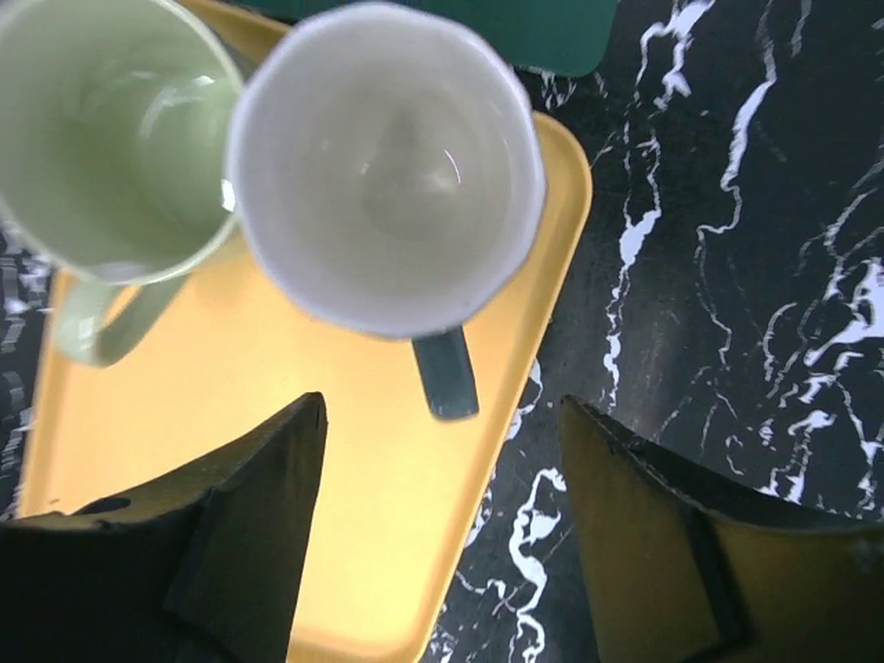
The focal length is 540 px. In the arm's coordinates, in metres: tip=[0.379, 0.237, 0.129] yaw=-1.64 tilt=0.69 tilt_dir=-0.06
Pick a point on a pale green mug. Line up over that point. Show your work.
Pale green mug: at (120, 89)
Going straight down, the gripper lands at: (442, 392)
Offset right in the image ≈ -0.117 m
Offset up in the image ≈ 0.102 m
Image right, in the arm's axes = (cos(yaw), sin(yaw)) = (cos(-1.64), sin(-1.64)) = (-0.069, -0.998)
Image up, in the arm's axes = (-sin(yaw), cos(yaw)) = (0.998, -0.069)
Move = offset right × image right + offset up × image up = -0.117 × (-0.069, -0.998) + 0.102 × (0.998, -0.069) = (0.110, 0.110) m
Target = tip + move = (0.379, 0.237) + (0.110, 0.110) = (0.489, 0.347) m
Length of the move = √(0.110² + 0.110²) = 0.156 m
Lined up to begin with (within 0.02 m)? 0.156 ≥ 0.02, so no
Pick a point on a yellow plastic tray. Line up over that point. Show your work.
Yellow plastic tray: at (231, 352)
Going straight down, the gripper lands at: (442, 392)
Offset right in the image ≈ -0.106 m
Offset up in the image ≈ -0.007 m, after correcting for the viewing angle (in raw pixels, the point is above the landing spot)
Image right, in the arm's axes = (cos(yaw), sin(yaw)) = (cos(-1.64), sin(-1.64)) = (-0.069, -0.998)
Image up, in the arm's axes = (-sin(yaw), cos(yaw)) = (0.998, -0.069)
Move = offset right × image right + offset up × image up = -0.106 × (-0.069, -0.998) + (-0.007) × (0.998, -0.069) = (0.000, 0.106) m
Target = tip + move = (0.379, 0.237) + (0.000, 0.106) = (0.379, 0.343) m
Length of the move = √(0.000² + 0.106²) = 0.106 m
Lined up to begin with (within 0.02 m)? 0.106 ≥ 0.02, so no
